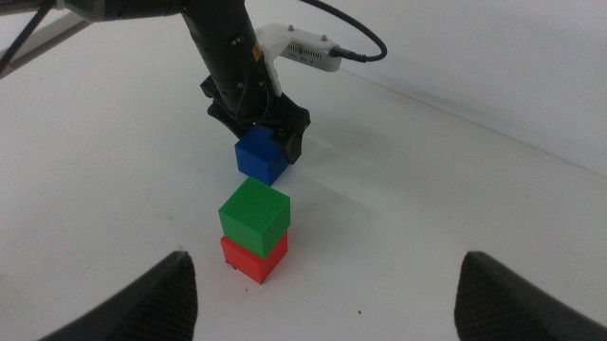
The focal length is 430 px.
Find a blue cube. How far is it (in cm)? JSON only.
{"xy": [262, 162], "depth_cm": 50.5}
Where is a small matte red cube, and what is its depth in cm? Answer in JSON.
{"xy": [256, 266], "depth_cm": 43.5}
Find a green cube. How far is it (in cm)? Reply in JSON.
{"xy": [256, 209], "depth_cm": 40.2}
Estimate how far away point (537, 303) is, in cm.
8.7
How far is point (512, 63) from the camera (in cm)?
54.0
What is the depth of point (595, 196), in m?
0.564
